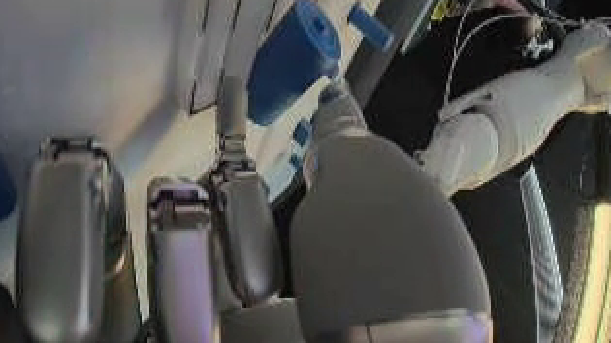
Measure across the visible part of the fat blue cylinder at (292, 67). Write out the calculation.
True span: about 3.0 cm
Opposite edges: (261, 44), (311, 82)
Span in pixels = sqrt((311 - 261)^2 + (82 - 44)^2) = 63 px
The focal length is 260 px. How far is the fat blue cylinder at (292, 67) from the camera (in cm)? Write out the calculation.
Depth = focal length * true span / span in pixels = 260 * 3.0 / 63 = 12.4 cm
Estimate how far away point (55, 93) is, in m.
0.072
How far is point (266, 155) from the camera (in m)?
0.286
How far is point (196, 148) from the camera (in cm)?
17.0
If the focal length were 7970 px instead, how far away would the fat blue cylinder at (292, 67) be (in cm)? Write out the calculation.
Depth = focal length * true span / span in pixels = 7970 * 3.0 / 63 = 379.5 cm
